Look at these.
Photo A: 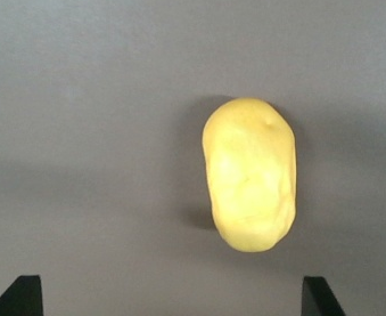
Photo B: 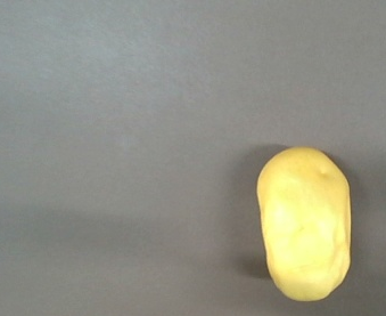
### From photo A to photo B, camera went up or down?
Up.

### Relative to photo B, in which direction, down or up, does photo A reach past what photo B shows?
Down.

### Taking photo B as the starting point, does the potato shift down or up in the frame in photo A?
Up.

